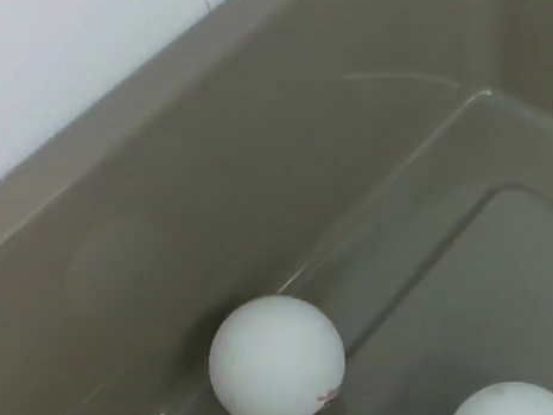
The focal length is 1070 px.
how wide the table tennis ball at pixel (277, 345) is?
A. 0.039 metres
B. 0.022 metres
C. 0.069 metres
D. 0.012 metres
A

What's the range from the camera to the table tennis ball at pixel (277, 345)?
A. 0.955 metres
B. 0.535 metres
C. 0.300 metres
C

